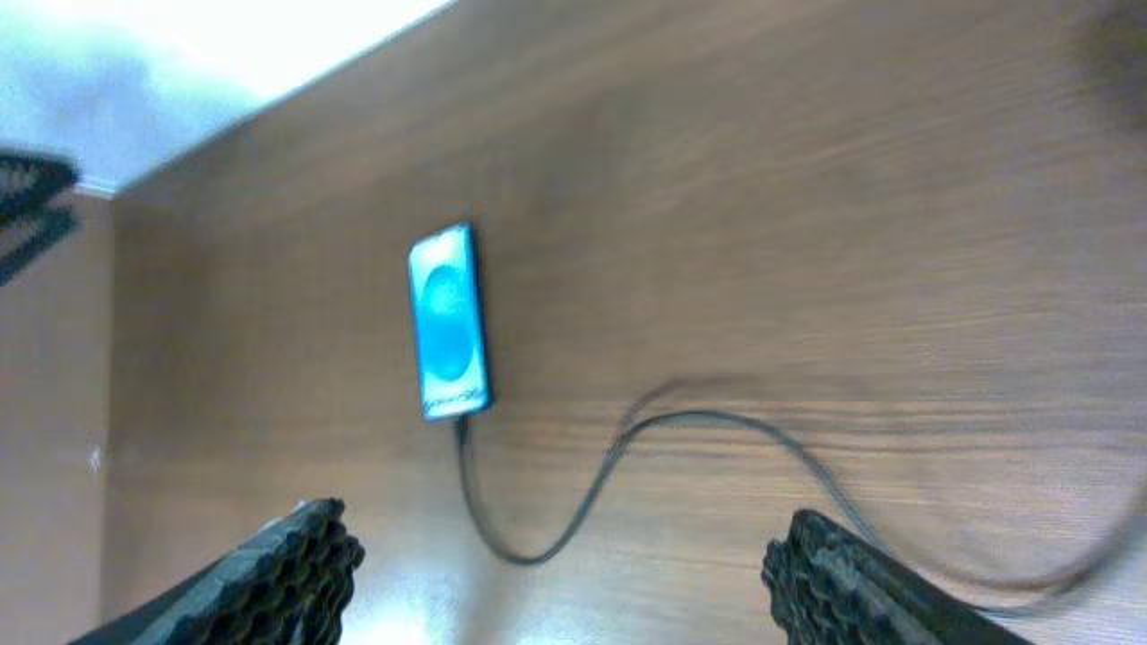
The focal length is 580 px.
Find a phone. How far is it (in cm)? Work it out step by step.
Position in the image: (443, 262)
Opposite edges: (438, 233), (458, 414)
Apparent size = sqrt((458 - 438)**2 + (414 - 233)**2) = 182 px
Physical size ~ 16.1 cm
Distance = focal length * physical size / apparent size = 580 * 16.1 / 182 = 51.3 cm
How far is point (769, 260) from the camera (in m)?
0.370
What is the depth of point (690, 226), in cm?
40.2
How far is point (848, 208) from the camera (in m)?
0.348
